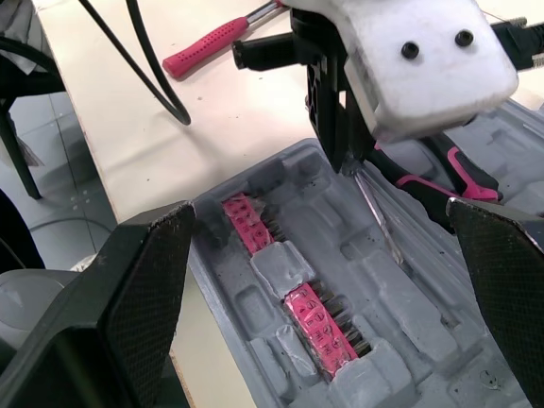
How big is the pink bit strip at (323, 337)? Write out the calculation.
Actual size ~ 4.4 cm
Edge pixels: (293, 291), (342, 365)
Size in the image = sqrt((342 - 293)**2 + (365 - 291)**2) = 89 px
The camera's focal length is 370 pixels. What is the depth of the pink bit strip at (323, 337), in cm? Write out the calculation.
Depth = focal length * actual size / size in the image = 370 * 4.4 / 89 = 18.3 cm
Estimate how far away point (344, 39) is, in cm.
11.7
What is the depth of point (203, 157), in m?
0.293
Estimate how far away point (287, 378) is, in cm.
17.7
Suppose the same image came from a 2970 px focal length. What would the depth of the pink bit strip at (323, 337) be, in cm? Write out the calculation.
Depth = focal length * actual size / size in the image = 2970 * 4.4 / 89 = 146.8 cm
